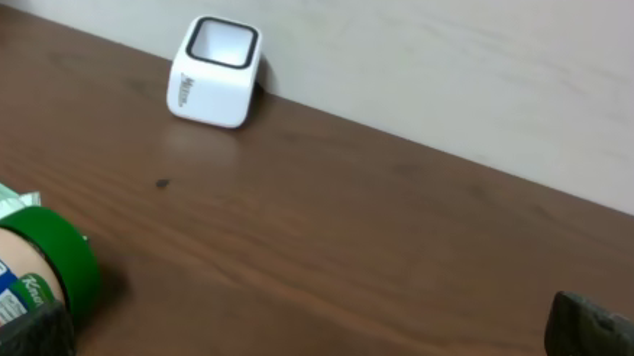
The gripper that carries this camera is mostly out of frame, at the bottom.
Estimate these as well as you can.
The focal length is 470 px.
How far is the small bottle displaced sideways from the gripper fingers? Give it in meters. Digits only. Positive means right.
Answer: -0.133
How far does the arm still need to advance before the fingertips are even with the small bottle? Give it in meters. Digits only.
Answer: 0.109
